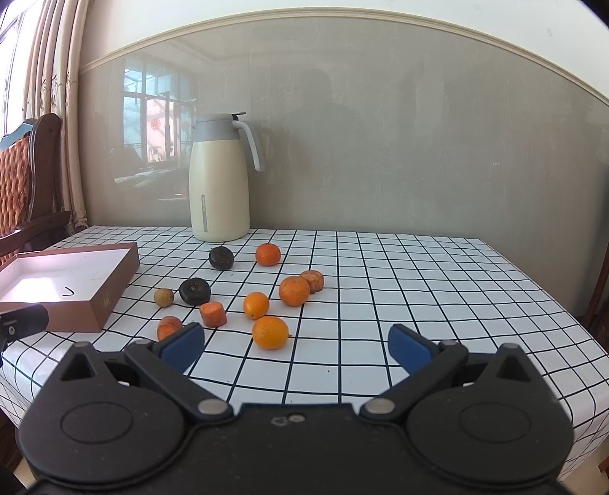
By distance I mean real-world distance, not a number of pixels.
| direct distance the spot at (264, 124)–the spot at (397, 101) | 31.7 centimetres |
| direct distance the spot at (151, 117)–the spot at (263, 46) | 35.3 centimetres |
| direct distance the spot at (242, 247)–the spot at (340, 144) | 32.2 centimetres |
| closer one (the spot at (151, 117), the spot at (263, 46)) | The spot at (263, 46) |
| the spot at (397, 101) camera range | 55.6 centimetres |
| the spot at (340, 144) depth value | 61.3 centimetres |
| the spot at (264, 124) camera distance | 61.6 centimetres |
